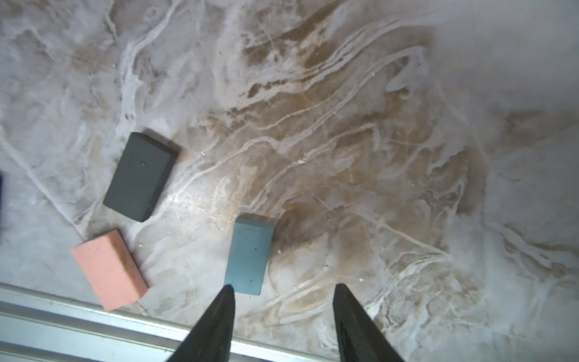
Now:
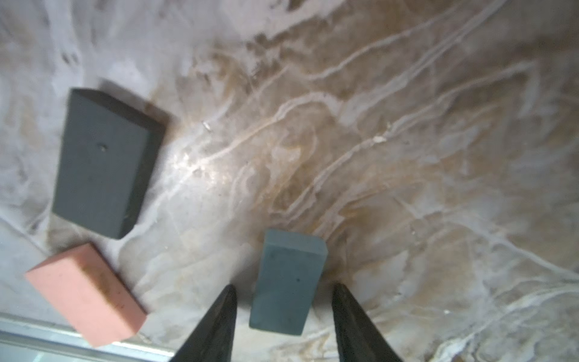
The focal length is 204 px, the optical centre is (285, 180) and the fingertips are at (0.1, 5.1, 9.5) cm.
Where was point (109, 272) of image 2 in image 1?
[127, 251]
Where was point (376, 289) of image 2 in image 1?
[311, 262]
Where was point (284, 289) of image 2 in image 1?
[247, 256]
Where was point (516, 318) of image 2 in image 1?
[408, 283]
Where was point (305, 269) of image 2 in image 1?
[260, 241]
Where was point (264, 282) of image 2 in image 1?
[234, 252]
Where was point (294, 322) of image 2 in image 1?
[254, 282]
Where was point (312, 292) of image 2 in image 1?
[265, 259]
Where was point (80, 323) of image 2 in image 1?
[101, 289]
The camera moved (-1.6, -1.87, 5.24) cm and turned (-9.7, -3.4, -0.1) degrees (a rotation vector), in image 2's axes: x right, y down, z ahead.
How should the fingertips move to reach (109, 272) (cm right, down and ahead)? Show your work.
Same point in image 1: (127, 251)
Lens distortion: small
Without the rotation = (127, 251) rotated by (9.7, 3.4, 0.1) degrees = (151, 212)
Shift in y = 212 - 272 = -60 px
Pixels from centre = 212 - 180 = 32 px
Depth = (focal length × move down - pixels from centre × move ahead) / shift = (204 × (-1.87) - 32 × 5.24) / (-60) = (-381.48 - 167.68) / (-60) = -549.16 / (-60) = 9.2 cm
Right of the camera ≈ -7.9 cm
Down from the camera ≈ 3.9 cm
From the fingertips = (right, down, depth) - fingertips = (-7.9, 3.9, 9.2) - (0.1, 5.1, 9.5) = (-8.0, -1.2, -0.3) cm
Between the fingers? no
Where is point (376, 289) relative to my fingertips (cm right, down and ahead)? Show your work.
Same point in image 1: (311, 262)
Lens distortion: small
Without the rotation = (311, 262) rotated by (9.7, 3.4, 0.1) degrees = (322, 225)
Shift in y = 225 - 289 = -64 px
Pixels from centre = 225 - 180 = 45 px
Depth = (focal length × move down - pixels from centre × move ahead) / shift = (204 × (-1.87) - 45 × 5.24) / (-64) = (-381.48 - 235.8) / (-64) = -617.28 / (-64) = 9.6 cm
Right of the camera ≈ 4.3 cm
Down from the camera ≈ 4.8 cm
From the fingertips = (right, down, depth) - fingertips = (4.3, 4.8, 9.6) - (0.1, 5.1, 9.5) = (4.2, -0.3, 0.1) cm
Between the fingers? maybe
